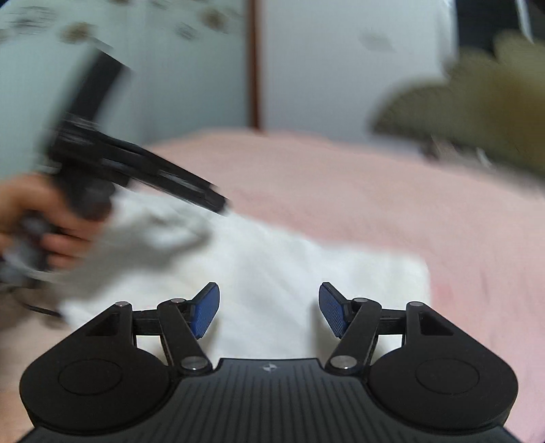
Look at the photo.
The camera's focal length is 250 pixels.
Give me the range from the camera to the spot at x=408, y=153. 127.0 centimeters
If you stretched a string from the spot at x=335, y=378 straight to the spot at x=199, y=121, how long would it be? 145.9 centimeters
please estimate depth for the spot at x=361, y=54 114.2 centimeters
